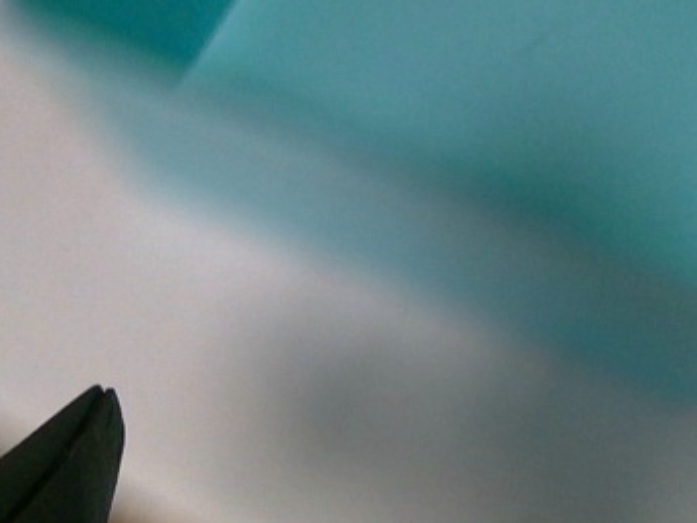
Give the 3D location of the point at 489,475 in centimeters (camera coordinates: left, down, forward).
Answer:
(-4.4, 6.6, 25.4)

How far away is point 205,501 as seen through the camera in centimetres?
25.3

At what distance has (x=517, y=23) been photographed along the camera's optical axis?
1.054 ft

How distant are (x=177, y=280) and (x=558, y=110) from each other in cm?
15.5

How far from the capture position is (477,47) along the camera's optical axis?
31.8 cm

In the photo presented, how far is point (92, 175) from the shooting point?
0.954 ft

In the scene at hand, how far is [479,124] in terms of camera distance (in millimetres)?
305

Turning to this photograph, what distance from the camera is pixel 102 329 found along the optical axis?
271mm

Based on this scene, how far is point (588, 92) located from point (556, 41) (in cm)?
2.6

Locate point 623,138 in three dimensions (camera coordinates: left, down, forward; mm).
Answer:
(-103, -46, 299)

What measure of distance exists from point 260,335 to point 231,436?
0.034m

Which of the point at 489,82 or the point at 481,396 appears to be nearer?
the point at 481,396

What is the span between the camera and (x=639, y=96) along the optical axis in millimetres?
306

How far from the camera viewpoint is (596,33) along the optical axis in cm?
31.7

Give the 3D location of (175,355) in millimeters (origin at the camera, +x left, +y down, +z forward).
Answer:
(57, 31, 268)

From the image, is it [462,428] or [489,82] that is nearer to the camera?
[462,428]

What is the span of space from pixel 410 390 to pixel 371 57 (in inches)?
5.30

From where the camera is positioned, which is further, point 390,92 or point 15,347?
point 390,92

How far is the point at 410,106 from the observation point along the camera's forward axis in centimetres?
30.9

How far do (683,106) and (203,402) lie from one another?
8.13 inches

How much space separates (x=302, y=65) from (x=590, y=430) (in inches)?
6.83
